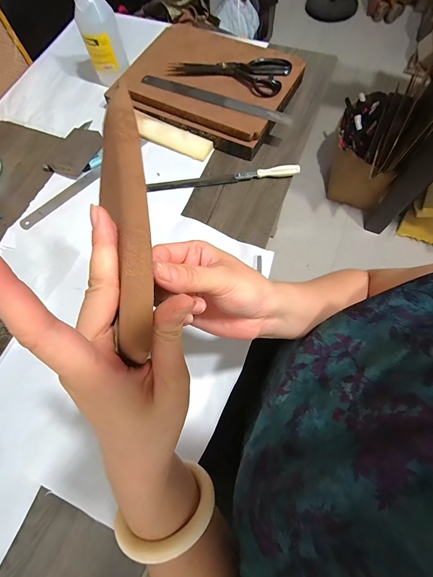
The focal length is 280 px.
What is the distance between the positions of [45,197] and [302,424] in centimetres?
59.0

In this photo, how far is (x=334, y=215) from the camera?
1.323 metres

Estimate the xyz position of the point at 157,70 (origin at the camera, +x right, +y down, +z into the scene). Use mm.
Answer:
(-124, -460, 590)

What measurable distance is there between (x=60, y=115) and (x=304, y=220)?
102.7 centimetres

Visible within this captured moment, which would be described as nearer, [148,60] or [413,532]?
[413,532]

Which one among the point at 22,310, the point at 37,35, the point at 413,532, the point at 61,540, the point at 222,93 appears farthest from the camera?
the point at 37,35

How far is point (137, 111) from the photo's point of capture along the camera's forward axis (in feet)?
1.917

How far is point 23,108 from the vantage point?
631 mm

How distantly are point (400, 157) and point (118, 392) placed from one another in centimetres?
138.7

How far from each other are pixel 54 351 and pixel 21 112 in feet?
2.493

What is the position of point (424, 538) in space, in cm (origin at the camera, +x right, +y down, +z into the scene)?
(10.4, 12.5, 14.0)

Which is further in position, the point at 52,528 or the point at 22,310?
the point at 52,528

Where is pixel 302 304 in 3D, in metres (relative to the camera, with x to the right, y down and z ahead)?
(0.086, 0.016, 0.281)

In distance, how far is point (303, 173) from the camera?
144.4 cm

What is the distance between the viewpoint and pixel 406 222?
50.46 inches

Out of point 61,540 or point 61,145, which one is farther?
point 61,145

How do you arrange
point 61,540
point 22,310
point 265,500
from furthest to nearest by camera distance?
point 61,540 > point 265,500 > point 22,310

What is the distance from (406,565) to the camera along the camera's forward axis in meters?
0.139

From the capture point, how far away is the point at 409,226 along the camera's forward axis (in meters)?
1.281

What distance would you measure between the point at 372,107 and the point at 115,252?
5.045 ft

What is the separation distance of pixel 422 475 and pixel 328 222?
1.299 m

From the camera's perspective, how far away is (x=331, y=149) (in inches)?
51.69

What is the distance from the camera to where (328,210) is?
1.331 meters
